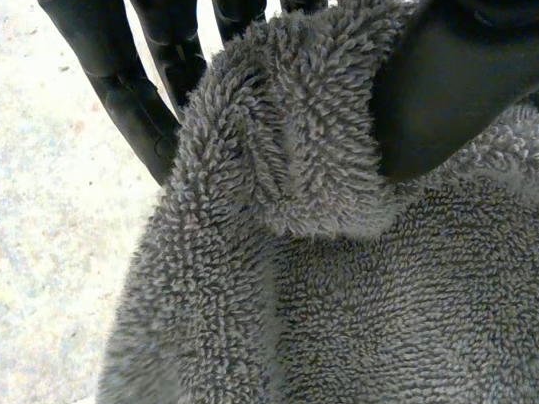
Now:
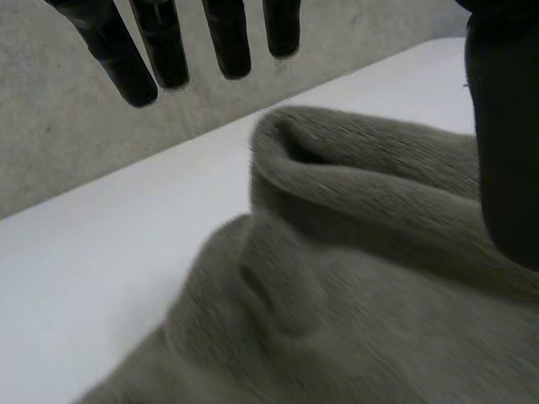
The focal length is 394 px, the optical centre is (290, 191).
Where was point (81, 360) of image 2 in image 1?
out of view
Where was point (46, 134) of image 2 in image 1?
[70, 339]
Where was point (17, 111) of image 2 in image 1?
[48, 316]
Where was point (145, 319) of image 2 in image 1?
out of view
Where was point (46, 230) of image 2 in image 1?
out of view
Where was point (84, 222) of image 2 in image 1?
out of view
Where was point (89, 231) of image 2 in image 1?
out of view
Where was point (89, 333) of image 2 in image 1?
out of view
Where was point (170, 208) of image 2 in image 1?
out of view
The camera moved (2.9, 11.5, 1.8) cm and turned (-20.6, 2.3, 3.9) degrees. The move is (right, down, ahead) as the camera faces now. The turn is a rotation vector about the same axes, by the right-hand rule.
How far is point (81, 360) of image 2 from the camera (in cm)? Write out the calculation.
Match in image 1: out of view, so can't triangulate
Estimated depth ≈ 30.3 cm
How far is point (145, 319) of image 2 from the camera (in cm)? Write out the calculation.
Match in image 1: out of view, so can't triangulate
Estimated depth ≈ 32.6 cm
